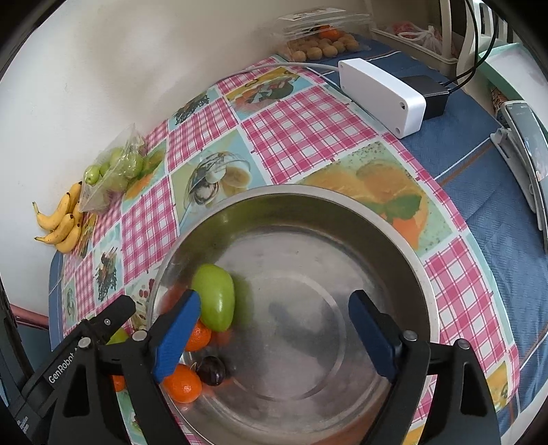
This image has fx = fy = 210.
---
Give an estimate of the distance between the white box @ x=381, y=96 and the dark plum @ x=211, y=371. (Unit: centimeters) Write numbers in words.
thirty centimetres
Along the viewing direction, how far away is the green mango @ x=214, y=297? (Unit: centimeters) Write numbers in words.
fifteen centimetres
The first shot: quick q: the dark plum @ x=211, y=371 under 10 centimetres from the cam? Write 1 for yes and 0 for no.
0
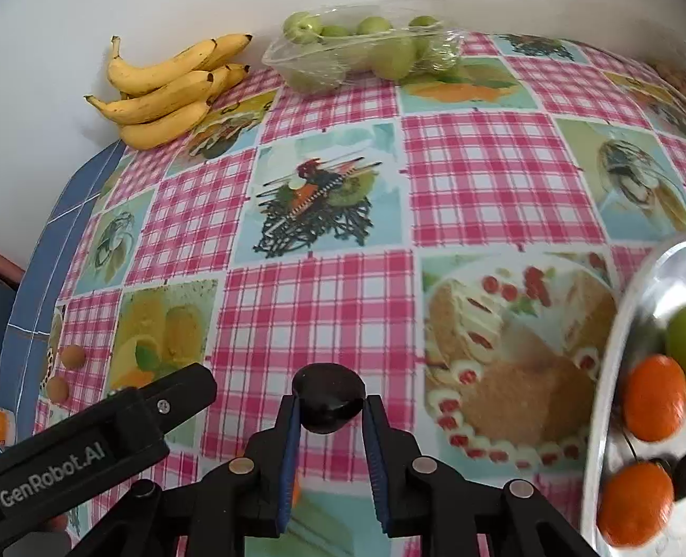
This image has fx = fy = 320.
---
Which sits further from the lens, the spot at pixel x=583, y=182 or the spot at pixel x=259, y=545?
the spot at pixel x=583, y=182
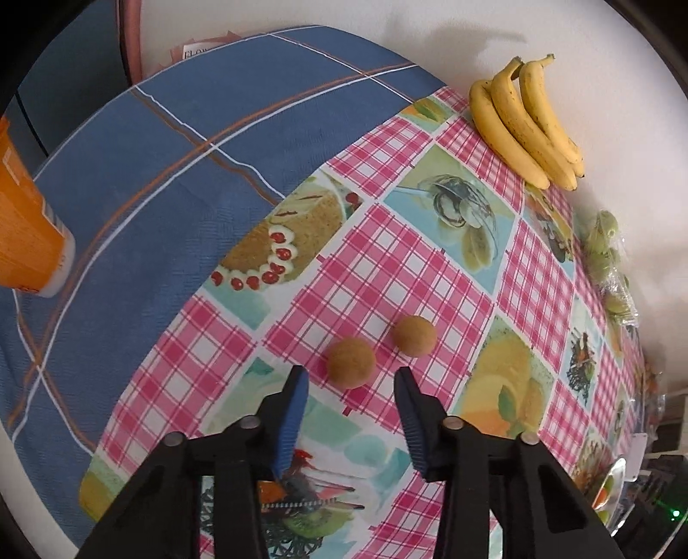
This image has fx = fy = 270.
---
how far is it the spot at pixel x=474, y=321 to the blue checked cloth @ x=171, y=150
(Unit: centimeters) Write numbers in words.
twenty-seven centimetres
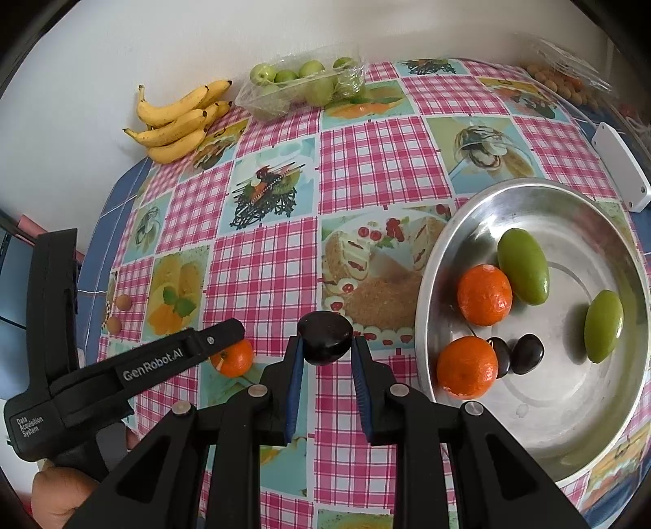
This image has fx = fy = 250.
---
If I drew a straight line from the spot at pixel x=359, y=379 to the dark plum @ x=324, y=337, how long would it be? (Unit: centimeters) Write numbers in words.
three centimetres
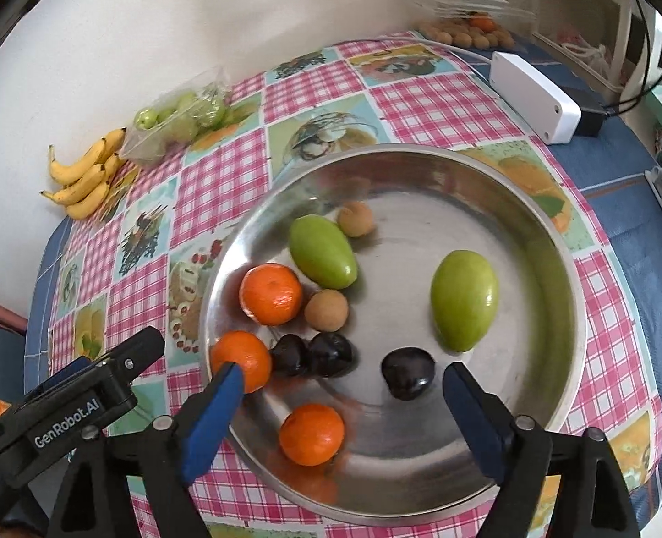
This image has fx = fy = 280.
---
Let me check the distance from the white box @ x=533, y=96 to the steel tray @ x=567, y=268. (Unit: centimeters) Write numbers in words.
eighteen centimetres
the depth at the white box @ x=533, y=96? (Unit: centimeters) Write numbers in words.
seventeen centimetres
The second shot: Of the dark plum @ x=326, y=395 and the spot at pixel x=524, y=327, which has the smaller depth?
the dark plum @ x=326, y=395
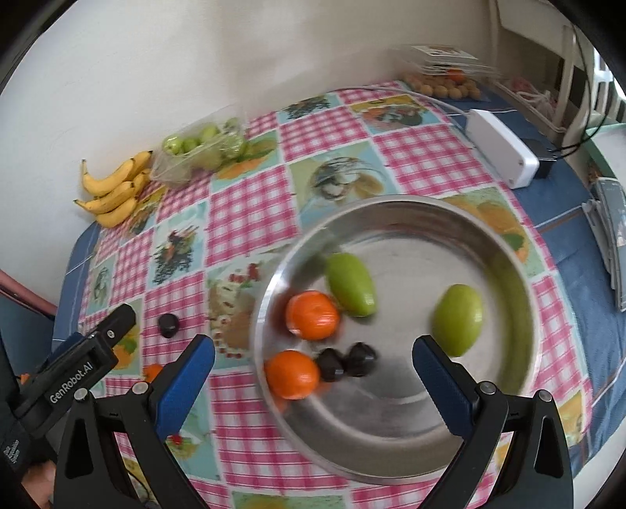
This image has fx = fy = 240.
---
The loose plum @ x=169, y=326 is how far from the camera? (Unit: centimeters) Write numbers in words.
twenty-three centimetres
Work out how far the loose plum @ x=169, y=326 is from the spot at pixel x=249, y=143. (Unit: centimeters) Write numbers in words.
thirty-two centimetres
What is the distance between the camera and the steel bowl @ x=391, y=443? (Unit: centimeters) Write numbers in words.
fifteen centimetres
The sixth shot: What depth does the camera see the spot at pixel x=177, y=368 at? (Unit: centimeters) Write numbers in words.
eight centimetres
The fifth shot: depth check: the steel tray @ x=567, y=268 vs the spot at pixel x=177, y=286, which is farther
the spot at pixel x=177, y=286
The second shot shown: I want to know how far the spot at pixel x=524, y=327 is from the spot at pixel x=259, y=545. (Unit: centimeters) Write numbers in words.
eighteen centimetres
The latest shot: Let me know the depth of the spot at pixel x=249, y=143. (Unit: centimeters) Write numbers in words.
thirty-seven centimetres
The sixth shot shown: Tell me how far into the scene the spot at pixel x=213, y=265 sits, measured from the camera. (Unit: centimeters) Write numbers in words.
twenty-seven centimetres
